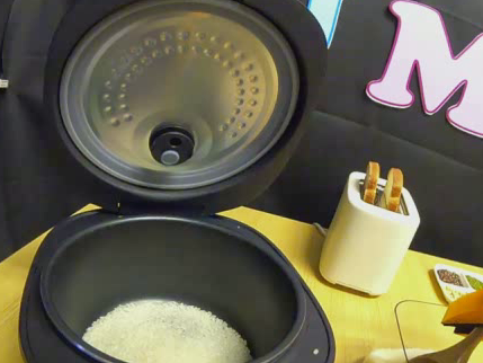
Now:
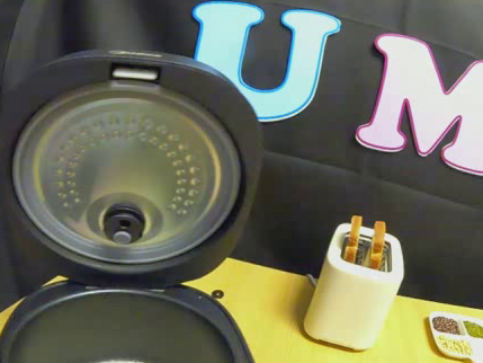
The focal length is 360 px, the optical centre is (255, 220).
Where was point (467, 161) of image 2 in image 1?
[471, 123]
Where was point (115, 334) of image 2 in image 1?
[156, 265]
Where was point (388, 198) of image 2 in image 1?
[394, 153]
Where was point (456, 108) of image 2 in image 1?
[463, 73]
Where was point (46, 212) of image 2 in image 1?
[90, 133]
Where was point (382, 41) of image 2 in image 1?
[396, 5]
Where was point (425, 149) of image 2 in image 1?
[431, 108]
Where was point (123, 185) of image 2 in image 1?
[177, 104]
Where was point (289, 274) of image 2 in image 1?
[297, 222]
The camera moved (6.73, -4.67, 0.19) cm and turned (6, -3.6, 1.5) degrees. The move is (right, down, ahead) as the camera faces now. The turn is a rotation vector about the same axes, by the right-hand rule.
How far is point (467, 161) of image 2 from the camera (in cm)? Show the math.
Same point in image 1: (471, 123)
Lens distortion: too large to triangulate
Depth ≈ 68.7 cm
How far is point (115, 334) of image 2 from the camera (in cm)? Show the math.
Same point in image 1: (156, 265)
Lens distortion: too large to triangulate
Depth ≈ 35.0 cm
